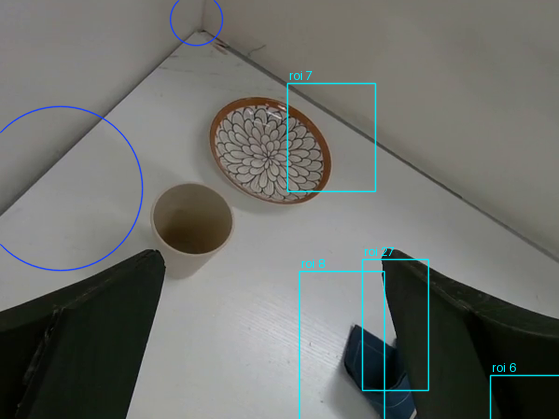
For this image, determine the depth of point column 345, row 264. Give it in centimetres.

57.8

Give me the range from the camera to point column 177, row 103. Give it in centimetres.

60.7

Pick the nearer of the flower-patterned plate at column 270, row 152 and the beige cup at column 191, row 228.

beige cup

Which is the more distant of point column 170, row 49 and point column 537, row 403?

point column 170, row 49

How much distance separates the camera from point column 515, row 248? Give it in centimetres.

74.0

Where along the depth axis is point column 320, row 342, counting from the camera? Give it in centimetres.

50.7

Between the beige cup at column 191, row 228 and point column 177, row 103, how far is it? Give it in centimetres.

24.7

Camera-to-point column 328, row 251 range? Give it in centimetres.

57.9

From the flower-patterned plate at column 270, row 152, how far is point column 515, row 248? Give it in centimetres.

54.6

